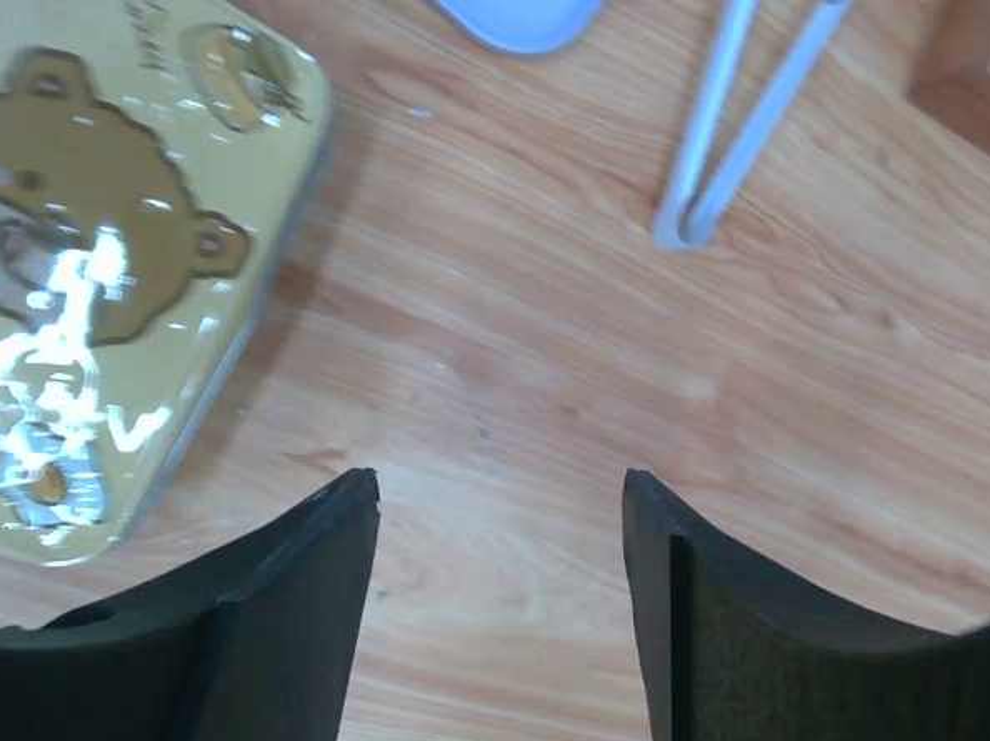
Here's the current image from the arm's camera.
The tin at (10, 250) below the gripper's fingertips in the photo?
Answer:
no
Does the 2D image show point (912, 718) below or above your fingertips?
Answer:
below
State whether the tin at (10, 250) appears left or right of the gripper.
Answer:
left
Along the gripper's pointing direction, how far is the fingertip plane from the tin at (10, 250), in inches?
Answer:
3.3
